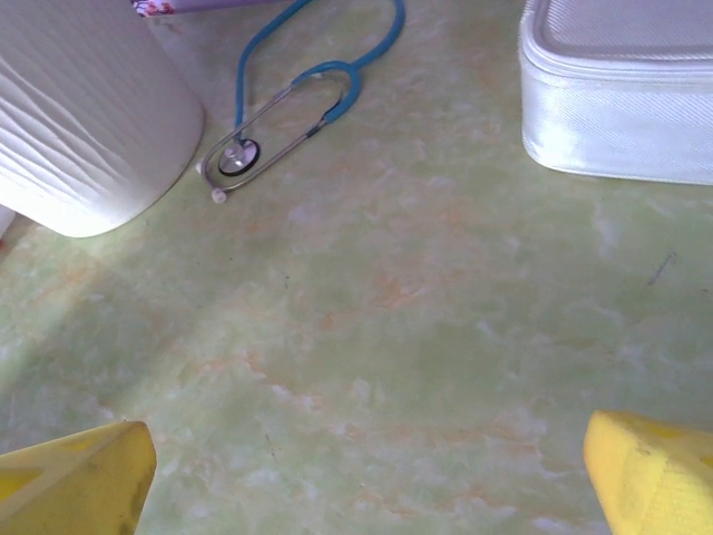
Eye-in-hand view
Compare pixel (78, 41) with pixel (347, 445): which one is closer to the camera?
pixel (347, 445)
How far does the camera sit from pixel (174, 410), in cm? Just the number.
31.8
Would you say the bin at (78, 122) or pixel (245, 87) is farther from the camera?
pixel (245, 87)
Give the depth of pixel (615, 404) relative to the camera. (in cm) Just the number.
23.0
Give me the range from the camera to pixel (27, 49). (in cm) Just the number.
30.4
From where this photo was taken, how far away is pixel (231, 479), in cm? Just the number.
27.9
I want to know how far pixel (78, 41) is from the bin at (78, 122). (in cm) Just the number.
6.2
